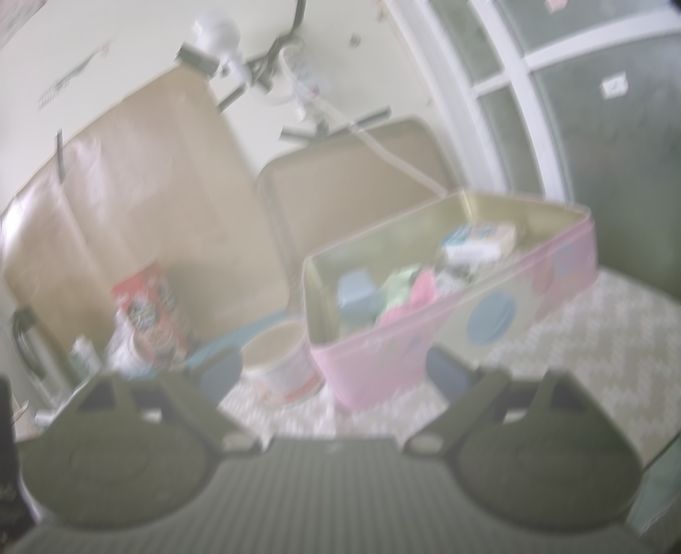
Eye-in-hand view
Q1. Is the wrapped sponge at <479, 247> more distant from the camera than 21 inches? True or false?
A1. False.

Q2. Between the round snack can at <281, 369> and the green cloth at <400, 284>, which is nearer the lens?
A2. The round snack can.

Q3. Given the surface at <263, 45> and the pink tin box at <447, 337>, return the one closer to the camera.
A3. The pink tin box at <447, 337>.

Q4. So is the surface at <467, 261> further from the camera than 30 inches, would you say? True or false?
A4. False.

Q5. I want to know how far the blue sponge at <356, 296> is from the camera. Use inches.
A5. 13 inches.

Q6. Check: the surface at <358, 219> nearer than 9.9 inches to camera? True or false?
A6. False.

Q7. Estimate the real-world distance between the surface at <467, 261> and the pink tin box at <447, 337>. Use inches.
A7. 7 inches.

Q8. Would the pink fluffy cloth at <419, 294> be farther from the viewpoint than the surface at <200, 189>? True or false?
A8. False.

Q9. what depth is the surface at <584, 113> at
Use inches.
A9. 10 inches.

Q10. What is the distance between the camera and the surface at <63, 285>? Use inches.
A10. 22 inches.

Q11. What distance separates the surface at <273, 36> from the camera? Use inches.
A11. 19 inches.

